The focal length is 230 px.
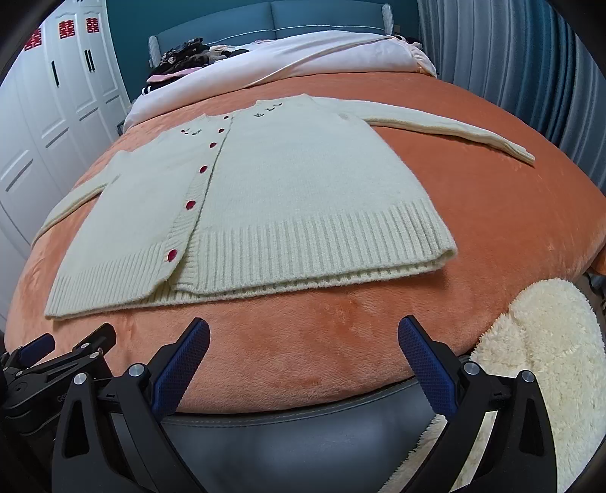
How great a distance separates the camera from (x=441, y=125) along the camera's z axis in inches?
12.89

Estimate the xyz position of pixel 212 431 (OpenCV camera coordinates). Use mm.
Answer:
(-72, 134, 134)

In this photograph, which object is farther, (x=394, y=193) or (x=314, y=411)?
(x=394, y=193)

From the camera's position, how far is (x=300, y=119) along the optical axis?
0.365 metres

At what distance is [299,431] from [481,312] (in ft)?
0.551

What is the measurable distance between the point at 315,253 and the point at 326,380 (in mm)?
92

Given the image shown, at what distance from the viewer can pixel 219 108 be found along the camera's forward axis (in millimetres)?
576

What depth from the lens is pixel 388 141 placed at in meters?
0.307

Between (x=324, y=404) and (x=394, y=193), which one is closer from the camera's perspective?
(x=324, y=404)

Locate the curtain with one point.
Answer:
[530,57]

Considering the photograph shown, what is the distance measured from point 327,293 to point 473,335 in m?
0.125

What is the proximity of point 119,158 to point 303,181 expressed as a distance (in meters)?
0.496

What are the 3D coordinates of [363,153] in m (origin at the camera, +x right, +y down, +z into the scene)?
(0.069, -0.124, 0.258)

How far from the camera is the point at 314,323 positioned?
15.5cm

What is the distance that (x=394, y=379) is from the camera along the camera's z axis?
5.68 inches

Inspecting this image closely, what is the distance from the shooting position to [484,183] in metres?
0.235

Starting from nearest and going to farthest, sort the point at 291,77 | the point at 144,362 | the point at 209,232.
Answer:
the point at 144,362, the point at 209,232, the point at 291,77

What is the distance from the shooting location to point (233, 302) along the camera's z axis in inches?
6.60
